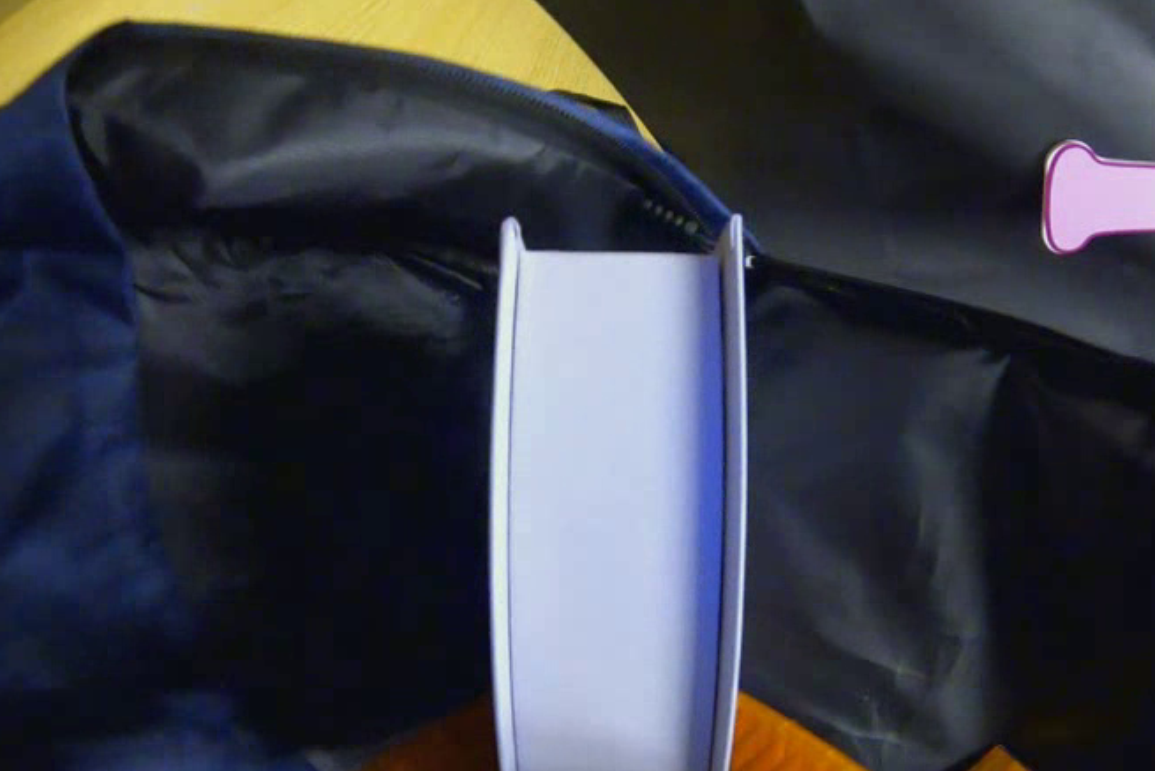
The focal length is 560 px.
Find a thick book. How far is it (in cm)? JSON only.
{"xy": [616, 519], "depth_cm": 9.2}
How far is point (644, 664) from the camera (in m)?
0.09
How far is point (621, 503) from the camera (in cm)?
9.2
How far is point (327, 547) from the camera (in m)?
0.15
